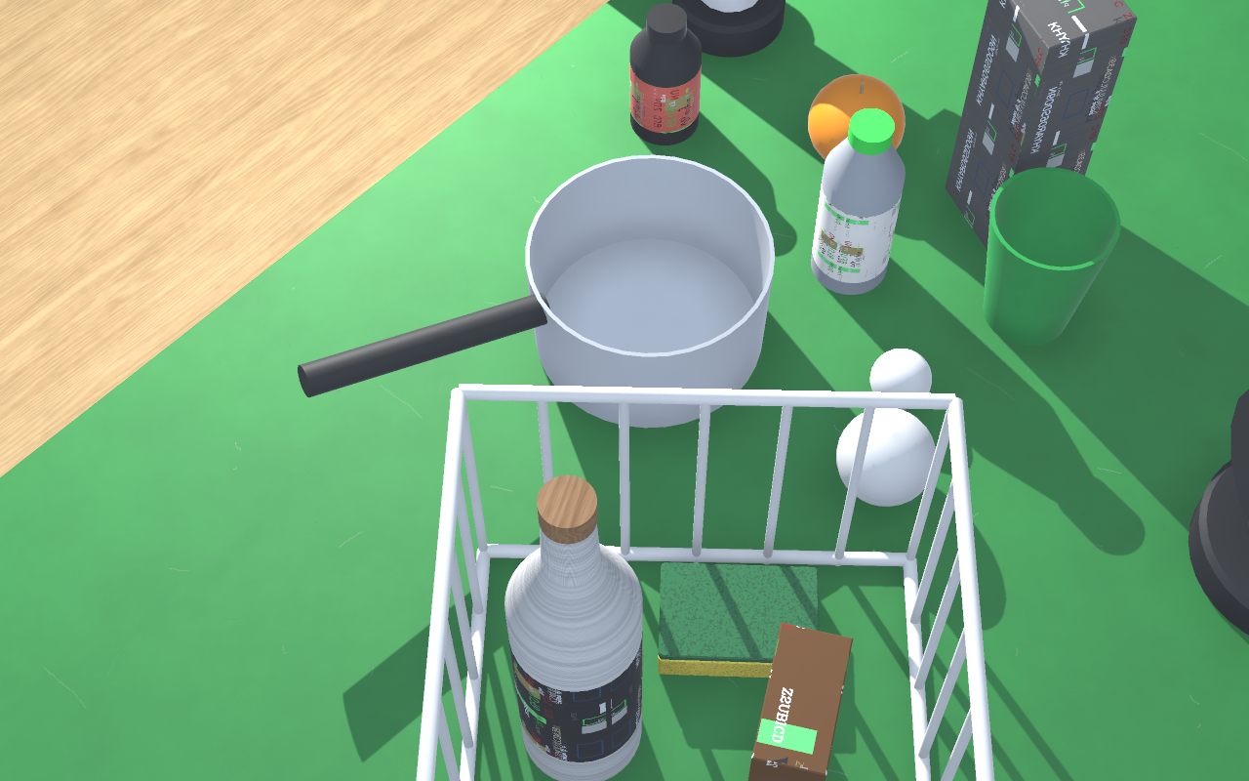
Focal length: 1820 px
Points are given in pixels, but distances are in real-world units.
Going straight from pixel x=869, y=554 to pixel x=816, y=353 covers 0.6 ft.
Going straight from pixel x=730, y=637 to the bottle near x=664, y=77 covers 1.4 ft.
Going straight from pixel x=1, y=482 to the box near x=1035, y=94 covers 2.5 ft.
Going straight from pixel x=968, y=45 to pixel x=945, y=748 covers 2.0 ft.
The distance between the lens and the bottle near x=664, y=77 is 4.4 ft.
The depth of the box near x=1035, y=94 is 3.9 ft.
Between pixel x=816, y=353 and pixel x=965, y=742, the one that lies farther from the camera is pixel x=816, y=353.
